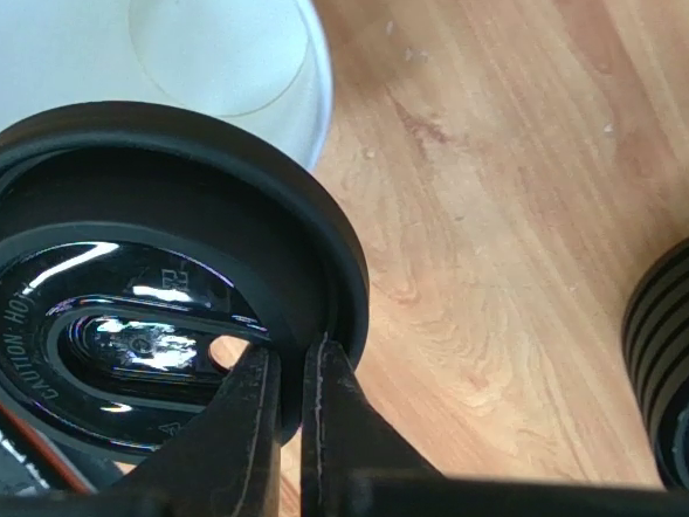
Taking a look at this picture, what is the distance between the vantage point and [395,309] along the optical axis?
0.304 meters

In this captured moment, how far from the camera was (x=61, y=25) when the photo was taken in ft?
0.677

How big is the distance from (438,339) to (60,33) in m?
0.183

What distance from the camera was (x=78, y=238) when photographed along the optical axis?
0.126 meters

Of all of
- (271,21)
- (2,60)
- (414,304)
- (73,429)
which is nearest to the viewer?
(73,429)

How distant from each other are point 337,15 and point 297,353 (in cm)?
15.8

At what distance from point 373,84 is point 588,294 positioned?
116 mm

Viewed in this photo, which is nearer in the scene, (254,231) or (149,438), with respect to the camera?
(254,231)

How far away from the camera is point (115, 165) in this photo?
12.8cm

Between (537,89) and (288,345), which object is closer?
(288,345)

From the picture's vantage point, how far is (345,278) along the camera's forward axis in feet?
0.459

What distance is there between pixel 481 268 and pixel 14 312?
192 mm

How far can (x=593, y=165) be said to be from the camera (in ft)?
0.895

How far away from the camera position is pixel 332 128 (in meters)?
0.273

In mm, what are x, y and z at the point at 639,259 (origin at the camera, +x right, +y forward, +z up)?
(109, 288, 0)

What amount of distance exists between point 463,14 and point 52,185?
167 millimetres

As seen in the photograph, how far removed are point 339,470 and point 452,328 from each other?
0.752 feet

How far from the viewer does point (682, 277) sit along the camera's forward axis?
0.258 meters

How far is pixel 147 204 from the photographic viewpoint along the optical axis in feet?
0.408

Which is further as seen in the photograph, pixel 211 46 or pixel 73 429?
pixel 211 46

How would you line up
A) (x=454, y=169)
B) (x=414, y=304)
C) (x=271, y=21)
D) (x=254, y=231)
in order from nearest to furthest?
(x=254, y=231), (x=271, y=21), (x=454, y=169), (x=414, y=304)

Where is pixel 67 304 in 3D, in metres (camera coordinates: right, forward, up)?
(-0.053, 0.139, -0.009)

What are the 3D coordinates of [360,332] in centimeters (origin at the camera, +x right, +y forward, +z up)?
(0.3, 14.8, -1.4)
